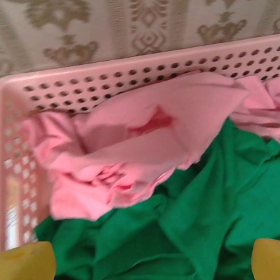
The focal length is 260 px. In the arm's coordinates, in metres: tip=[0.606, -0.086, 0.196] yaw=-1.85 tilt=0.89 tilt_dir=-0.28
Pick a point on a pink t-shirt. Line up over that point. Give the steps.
Pink t-shirt: at (135, 148)
Where the gripper would land: (151, 266)
Gap right in the picture ≈ -0.012 m
Gap up in the picture ≈ 0.090 m
Picture right, in the arm's axes = (cos(yaw), sin(yaw)) = (cos(-1.85), sin(-1.85)) = (-0.276, -0.961)
Picture up, in the arm's axes = (-sin(yaw), cos(yaw)) = (0.961, -0.276)
Move = gap right × picture right + gap up × picture up = -0.012 × (-0.276, -0.961) + 0.090 × (0.961, -0.276) = (0.090, -0.013) m
New position = tip + move = (0.606, -0.086) + (0.090, -0.013) = (0.696, -0.099) m
Distance to move = √(0.090² + (-0.013)²) = 0.091 m
Lined up before moving (within 0.02 m)? 0.091 ≥ 0.02, so no
